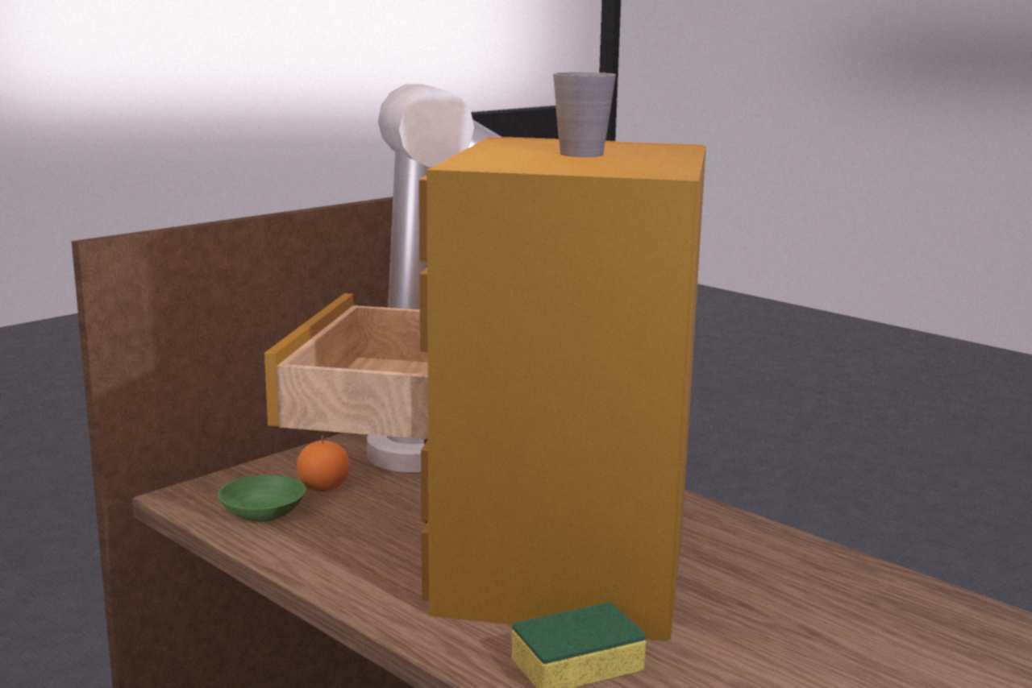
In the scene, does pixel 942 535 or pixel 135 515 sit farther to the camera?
pixel 942 535

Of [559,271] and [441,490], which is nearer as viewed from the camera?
[559,271]

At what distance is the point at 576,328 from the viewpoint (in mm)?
1153

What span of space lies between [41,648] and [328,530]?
1.712m

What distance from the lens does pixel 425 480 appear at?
48.94 inches

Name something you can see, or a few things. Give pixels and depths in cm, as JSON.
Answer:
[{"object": "sponge", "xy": [578, 647], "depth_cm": 114.0}, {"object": "cup", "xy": [583, 111], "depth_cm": 122.6}]

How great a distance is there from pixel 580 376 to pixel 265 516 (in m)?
0.515

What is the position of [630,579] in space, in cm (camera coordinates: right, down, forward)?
(11.9, 24.4, 121.8)

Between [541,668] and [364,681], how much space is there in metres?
1.005

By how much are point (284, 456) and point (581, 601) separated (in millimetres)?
630

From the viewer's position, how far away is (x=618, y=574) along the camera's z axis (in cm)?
121.8

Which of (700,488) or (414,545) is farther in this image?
(700,488)

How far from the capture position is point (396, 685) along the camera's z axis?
2107 millimetres

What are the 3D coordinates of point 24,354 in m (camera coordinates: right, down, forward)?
(-2.135, 0.047, 5.105)

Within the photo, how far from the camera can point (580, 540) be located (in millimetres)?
1215

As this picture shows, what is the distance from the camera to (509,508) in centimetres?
122.0

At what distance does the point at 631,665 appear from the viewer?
3.824 ft

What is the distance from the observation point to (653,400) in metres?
1.159
